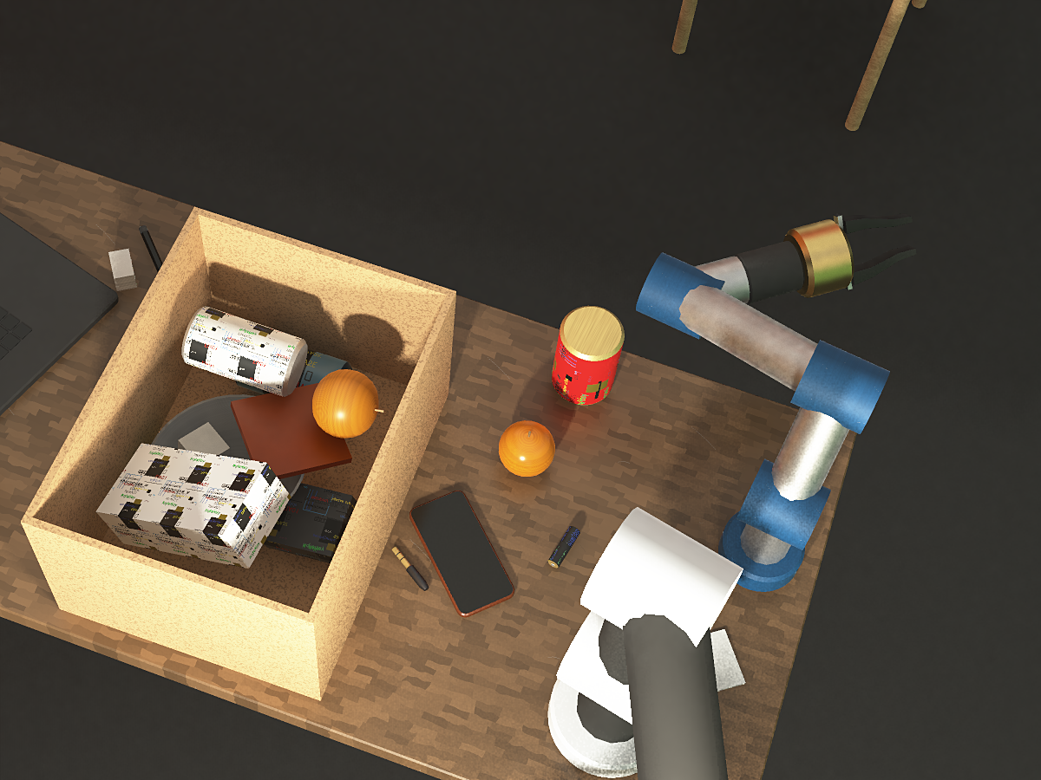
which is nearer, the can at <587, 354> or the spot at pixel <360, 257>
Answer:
the can at <587, 354>
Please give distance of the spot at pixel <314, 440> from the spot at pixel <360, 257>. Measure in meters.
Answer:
approximately 1.24 metres
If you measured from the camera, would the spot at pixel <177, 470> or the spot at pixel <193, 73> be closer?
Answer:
the spot at pixel <177, 470>
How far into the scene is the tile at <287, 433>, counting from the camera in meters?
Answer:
approximately 1.73 metres
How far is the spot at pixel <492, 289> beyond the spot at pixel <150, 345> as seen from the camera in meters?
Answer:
approximately 1.21 metres
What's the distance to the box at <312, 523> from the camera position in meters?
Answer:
approximately 1.75 metres
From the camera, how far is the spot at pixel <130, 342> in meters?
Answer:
approximately 1.66 metres
